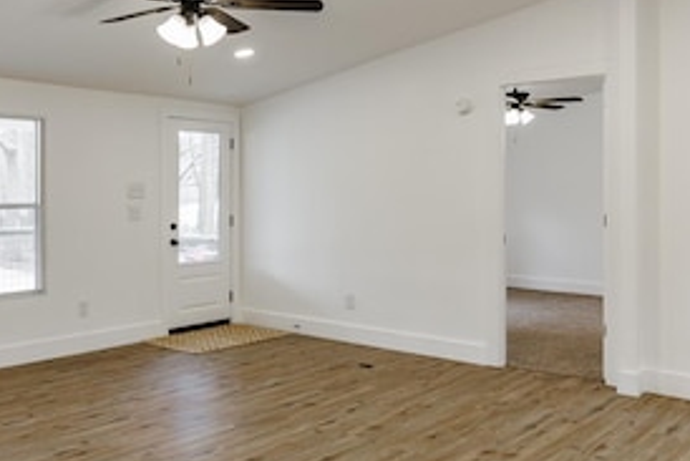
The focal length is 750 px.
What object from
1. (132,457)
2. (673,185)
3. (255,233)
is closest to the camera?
(132,457)

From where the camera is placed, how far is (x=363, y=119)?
6.89 m

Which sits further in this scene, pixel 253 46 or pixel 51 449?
pixel 253 46

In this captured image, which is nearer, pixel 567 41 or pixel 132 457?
pixel 132 457

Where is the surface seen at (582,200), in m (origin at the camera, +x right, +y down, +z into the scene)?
(2.98, -0.43, 10.44)

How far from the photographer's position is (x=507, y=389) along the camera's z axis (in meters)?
5.67

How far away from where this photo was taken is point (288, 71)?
6769mm

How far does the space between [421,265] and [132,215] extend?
2.61 metres

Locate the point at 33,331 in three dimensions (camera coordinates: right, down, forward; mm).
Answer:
(-2569, 834, 5929)

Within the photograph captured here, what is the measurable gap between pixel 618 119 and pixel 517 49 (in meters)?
0.97

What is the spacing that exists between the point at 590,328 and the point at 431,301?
7.42ft

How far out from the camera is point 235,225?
25.7 feet

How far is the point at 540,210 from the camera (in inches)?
426

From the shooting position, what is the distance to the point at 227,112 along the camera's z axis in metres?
7.67

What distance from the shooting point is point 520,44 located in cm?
605

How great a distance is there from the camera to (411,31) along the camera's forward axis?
618 centimetres

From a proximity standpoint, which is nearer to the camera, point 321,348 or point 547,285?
point 321,348

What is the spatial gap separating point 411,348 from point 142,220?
2.66m

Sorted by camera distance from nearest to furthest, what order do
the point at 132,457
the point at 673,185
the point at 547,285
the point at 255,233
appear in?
the point at 132,457 < the point at 673,185 < the point at 255,233 < the point at 547,285

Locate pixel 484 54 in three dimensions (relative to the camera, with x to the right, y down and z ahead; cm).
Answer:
(107, -142, 621)

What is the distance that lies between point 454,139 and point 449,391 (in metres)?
2.05

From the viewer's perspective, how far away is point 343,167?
7040mm

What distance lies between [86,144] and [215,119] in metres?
1.59
